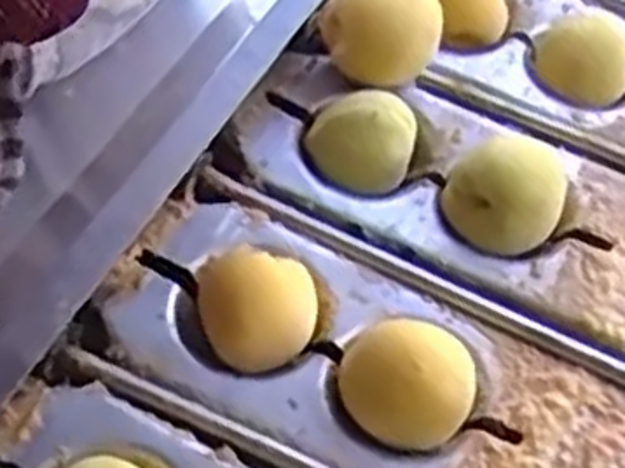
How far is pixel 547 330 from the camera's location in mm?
608

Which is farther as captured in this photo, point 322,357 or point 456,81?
point 456,81

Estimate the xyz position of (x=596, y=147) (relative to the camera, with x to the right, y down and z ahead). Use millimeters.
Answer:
(172, -52, 693)

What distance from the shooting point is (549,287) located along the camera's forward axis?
0.630 m

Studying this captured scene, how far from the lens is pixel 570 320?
0.614 meters

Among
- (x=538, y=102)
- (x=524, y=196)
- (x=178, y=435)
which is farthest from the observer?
(x=538, y=102)

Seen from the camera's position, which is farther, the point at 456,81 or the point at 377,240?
the point at 456,81

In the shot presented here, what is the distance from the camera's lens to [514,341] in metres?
0.606

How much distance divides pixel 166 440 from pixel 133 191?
14.6 cm

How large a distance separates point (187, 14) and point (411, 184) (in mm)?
261

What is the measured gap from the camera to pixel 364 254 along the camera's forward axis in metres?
0.632

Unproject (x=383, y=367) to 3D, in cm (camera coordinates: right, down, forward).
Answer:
(3.5, 6.6, 55.8)

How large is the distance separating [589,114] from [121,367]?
12.94 inches

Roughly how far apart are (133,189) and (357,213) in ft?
0.414

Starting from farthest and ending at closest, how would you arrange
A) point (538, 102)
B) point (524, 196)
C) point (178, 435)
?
point (538, 102) → point (524, 196) → point (178, 435)

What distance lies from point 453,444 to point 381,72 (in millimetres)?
229

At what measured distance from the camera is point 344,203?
25.78 inches

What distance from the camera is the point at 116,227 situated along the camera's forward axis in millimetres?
613

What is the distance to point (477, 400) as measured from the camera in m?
0.583

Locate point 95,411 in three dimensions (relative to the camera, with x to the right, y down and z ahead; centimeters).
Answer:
(-10.8, 8.8, 56.1)

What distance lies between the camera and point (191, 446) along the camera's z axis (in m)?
0.557

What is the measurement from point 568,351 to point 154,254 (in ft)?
0.753
